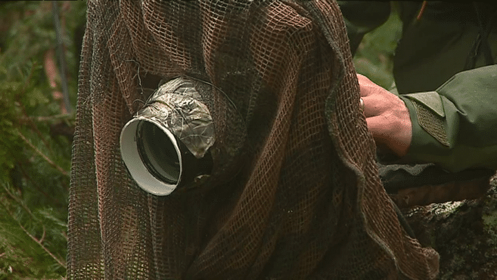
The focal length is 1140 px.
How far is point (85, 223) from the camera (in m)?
1.725
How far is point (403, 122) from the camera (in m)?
1.623
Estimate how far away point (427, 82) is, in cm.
214.3
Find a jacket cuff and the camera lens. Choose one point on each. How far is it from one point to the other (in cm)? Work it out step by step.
Jacket cuff: at (426, 127), depth ≈ 163.1 cm
Camera lens: at (158, 153), depth ≈ 155.2 cm
Gap across the image ≈ 37.7 cm
Depth gap = 163.1 − 155.2 = 7.9 cm
Total distance = √(gap across the image² + depth gap²) = √(37.7² + 7.9²) = 38.5 cm
